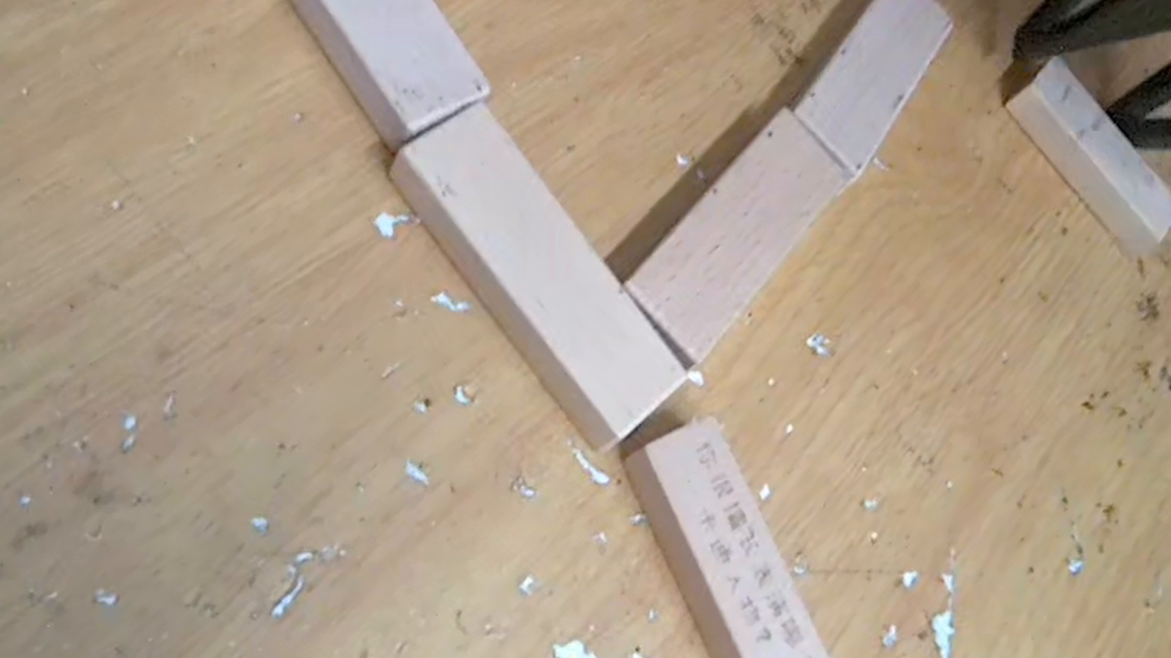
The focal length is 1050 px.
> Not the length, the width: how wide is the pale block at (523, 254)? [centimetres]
3.2 cm
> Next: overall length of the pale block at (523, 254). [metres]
0.090 m
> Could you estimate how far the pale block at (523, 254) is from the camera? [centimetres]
27.4 cm
